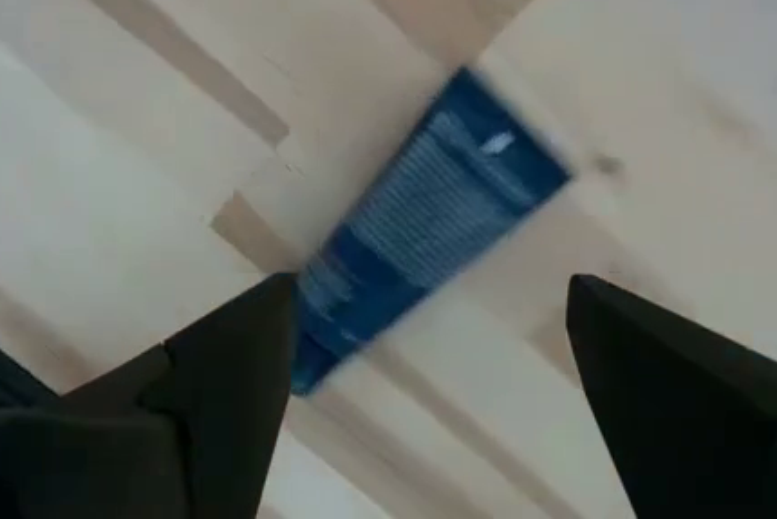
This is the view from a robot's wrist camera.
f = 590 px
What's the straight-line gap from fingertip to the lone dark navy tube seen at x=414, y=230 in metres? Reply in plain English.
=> The distance from the fingertips to the lone dark navy tube seen at x=414, y=230 is 0.055 meters.
